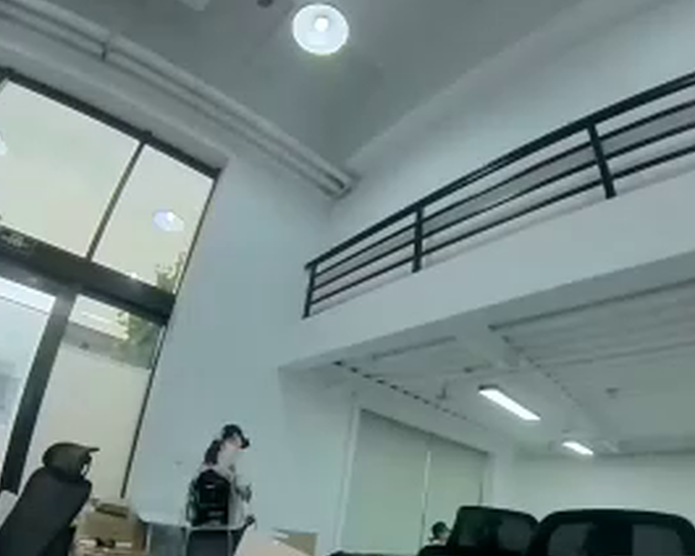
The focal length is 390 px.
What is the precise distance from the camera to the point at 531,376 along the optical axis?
352.7 centimetres

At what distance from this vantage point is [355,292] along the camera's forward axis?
12.368 feet

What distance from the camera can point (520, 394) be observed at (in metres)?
3.980

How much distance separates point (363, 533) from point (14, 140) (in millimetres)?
5481

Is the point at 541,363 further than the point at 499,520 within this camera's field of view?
Yes

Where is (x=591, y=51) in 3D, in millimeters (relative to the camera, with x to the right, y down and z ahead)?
(1928, -1887, 2887)

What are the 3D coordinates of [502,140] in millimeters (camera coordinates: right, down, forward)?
(1246, -1146, 3201)

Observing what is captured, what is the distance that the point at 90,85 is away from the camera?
343.4 cm

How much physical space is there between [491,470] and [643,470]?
87.89 inches

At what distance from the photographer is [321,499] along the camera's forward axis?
359.1cm

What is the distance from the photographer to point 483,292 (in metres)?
2.457

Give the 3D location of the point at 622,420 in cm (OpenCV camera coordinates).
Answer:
(351.5, 161.0, 427.5)

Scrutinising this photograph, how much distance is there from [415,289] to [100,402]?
274.2 cm

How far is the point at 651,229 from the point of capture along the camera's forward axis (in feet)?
6.069

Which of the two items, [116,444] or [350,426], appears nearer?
[116,444]

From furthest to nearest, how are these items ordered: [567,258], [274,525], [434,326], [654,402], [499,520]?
[654,402]
[274,525]
[434,326]
[567,258]
[499,520]

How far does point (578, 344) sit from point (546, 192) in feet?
4.097

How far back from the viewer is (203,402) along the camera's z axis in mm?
3232

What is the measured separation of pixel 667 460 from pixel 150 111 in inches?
295.56

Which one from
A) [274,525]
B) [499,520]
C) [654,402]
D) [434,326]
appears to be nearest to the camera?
[499,520]

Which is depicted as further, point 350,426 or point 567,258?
point 350,426

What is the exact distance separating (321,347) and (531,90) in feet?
9.292

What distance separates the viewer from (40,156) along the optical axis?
3.193 meters
